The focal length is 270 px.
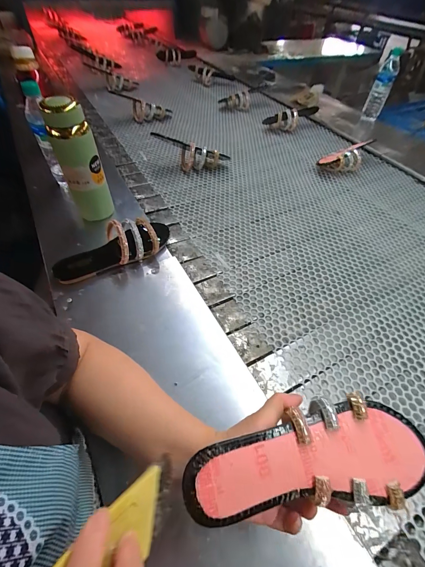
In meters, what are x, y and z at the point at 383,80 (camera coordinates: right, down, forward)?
(0.627, -0.743, 0.979)

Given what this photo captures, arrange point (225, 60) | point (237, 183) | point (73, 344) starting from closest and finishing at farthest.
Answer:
point (73, 344)
point (237, 183)
point (225, 60)

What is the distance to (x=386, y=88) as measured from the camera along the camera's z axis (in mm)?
997

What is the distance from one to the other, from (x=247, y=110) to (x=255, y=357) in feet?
3.693

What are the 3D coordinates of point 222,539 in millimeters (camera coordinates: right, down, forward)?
(10, 284, 301)

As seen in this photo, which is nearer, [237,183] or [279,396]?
[279,396]

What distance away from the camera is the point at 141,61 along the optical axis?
1400 mm

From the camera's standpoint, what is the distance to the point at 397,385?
0.440 meters

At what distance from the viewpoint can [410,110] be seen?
119.4 cm

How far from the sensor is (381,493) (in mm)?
248

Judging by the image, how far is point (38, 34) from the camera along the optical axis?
5.192 ft

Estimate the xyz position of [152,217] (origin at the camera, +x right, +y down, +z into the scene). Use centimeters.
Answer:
(-15.0, -16.4, 67.3)

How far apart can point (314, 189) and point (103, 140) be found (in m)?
0.699

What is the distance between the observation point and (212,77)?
133.7 cm

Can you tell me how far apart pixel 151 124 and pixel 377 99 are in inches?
34.25

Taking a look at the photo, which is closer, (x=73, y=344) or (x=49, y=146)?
(x=73, y=344)

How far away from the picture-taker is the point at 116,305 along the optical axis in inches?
19.24

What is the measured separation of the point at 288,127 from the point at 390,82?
0.389m

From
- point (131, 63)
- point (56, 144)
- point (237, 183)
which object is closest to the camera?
point (56, 144)

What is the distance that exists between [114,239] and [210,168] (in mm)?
431

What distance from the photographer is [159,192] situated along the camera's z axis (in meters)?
0.744

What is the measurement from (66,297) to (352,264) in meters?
0.601

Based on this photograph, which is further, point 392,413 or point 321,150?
point 321,150
